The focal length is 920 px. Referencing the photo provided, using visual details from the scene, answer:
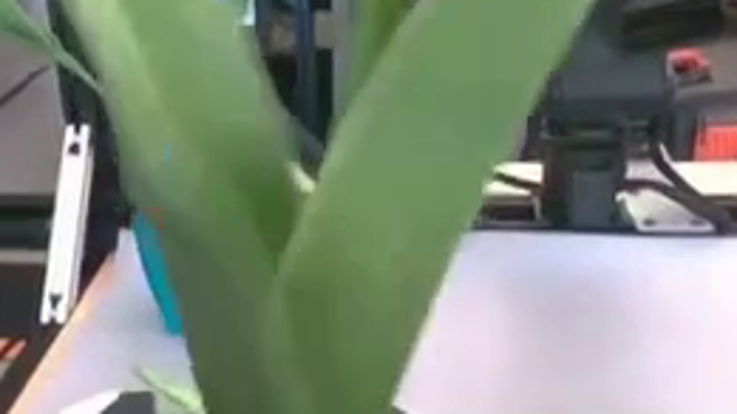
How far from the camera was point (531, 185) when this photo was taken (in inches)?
29.53

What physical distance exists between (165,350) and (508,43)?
52.1cm

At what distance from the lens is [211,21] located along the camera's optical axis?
3.45 inches

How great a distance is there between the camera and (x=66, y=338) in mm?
589

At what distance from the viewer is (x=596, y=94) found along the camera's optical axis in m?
0.659

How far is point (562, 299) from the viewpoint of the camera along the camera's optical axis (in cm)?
63.7

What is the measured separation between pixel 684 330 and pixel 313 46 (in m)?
2.243

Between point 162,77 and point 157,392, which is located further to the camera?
point 157,392

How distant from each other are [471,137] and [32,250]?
27.95 inches

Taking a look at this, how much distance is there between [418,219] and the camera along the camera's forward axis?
9.2 centimetres

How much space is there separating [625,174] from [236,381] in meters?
0.679

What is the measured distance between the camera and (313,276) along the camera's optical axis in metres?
0.092

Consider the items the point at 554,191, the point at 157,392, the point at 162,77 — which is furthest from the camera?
the point at 554,191

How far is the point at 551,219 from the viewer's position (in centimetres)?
71.6

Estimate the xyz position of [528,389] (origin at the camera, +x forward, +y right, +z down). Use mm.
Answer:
(546, 88, 105)

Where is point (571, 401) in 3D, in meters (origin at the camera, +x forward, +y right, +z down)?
(0.536, 0.109, 0.109)

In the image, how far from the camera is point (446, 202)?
3.62 inches

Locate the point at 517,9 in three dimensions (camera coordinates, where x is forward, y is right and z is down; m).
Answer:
(0.087, 0.012, -0.017)

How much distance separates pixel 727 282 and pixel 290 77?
2.265 m

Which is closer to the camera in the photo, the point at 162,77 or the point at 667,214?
the point at 162,77

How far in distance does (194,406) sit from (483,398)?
0.539 feet

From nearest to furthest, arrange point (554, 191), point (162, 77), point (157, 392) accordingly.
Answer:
point (162, 77)
point (157, 392)
point (554, 191)
